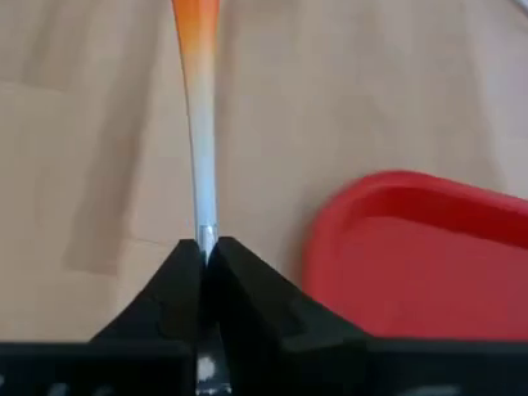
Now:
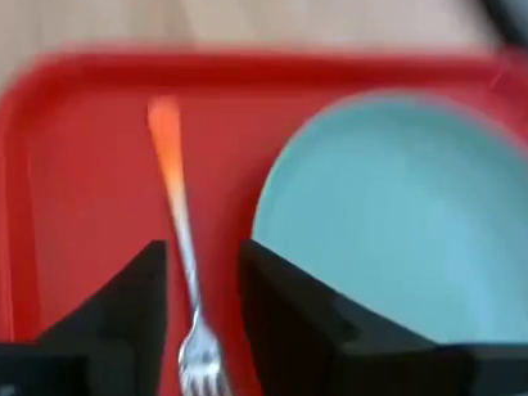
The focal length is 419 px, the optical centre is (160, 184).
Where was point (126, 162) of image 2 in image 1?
[421, 300]
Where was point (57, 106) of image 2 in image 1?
[360, 219]
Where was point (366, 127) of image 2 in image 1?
out of view
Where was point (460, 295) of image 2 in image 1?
out of view
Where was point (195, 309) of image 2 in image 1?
out of view
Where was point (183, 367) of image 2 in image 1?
out of view
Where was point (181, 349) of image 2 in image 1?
out of view
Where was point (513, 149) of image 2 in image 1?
out of view
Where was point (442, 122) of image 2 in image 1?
out of view
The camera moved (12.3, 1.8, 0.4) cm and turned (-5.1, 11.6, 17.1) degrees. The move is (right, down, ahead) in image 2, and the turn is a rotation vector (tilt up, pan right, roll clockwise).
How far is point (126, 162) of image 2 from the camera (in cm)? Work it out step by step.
In image 1: (421, 300)
Lens distortion: small
Corrected for the turn = (421, 300) rotated by (5.1, -11.6, -17.1) degrees = (328, 191)
Shift in x = 328 − 126 = 202 px
Pixels from centre = 328 − 160 = 168 px
Depth = (focal length × move right − pixels from centre × move ahead) / shift = (419 × 12.3 − 168 × 0.4) / 202 = (5153.7 − 67.2) / 202 = 5086.5 / 202 = 25.2 cm
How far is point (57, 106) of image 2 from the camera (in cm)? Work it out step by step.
In image 1: (360, 219)
Lens distortion: small
Corrected for the turn = (360, 219) rotated by (5.1, -11.6, -17.1) degrees = (261, 137)
Shift in x = 261 − 57 = 204 px
Pixels from centre = 261 − 160 = 101 px
Depth = (focal length × move right − pixels from centre × move ahead) / shift = (419 × 12.3 − 101 × 0.4) / 204 = (5153.7 − 40.4) / 204 = 5113.3 / 204 = 25.1 cm
